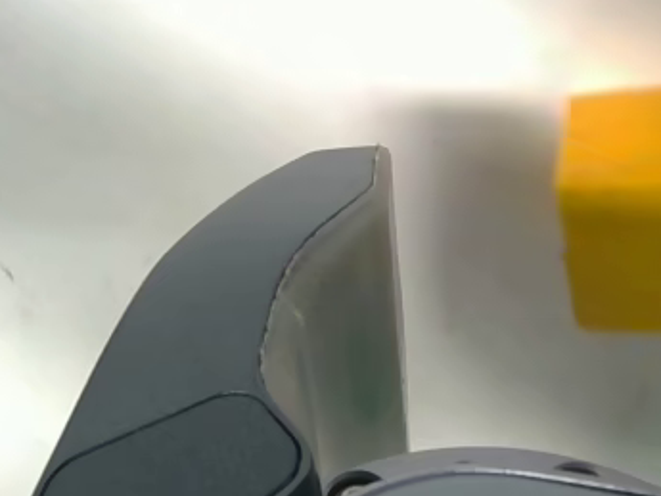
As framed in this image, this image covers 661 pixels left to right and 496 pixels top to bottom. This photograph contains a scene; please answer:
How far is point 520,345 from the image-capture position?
225 mm

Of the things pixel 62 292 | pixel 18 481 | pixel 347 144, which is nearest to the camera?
pixel 347 144

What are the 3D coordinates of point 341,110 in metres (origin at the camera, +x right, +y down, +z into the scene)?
(0.003, -0.036, 0.195)

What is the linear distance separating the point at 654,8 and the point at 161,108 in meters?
0.132

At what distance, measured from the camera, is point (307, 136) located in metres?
0.204

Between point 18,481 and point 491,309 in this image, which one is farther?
point 18,481

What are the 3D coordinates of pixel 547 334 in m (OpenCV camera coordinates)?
(0.065, 0.026, 0.219)

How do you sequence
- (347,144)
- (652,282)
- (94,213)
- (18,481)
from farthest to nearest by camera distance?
1. (18,481)
2. (94,213)
3. (347,144)
4. (652,282)

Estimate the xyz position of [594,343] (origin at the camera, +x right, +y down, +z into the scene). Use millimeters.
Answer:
(78, 28, 216)

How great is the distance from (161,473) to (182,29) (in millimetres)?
149

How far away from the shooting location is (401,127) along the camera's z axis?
193 millimetres

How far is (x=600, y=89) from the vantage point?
0.555ft

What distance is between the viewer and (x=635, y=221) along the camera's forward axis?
14.3cm

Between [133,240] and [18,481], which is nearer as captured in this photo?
[133,240]

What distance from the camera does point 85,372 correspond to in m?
0.308

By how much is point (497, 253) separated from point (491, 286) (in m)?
0.012

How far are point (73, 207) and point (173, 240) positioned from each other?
0.036 metres

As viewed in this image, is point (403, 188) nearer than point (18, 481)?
Yes

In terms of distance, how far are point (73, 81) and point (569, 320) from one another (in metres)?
0.159

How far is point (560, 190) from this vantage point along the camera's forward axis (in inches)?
5.72

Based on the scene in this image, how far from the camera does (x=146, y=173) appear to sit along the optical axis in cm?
23.1

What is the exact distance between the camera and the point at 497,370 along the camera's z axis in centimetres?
23.5

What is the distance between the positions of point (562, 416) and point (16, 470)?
10.75 inches
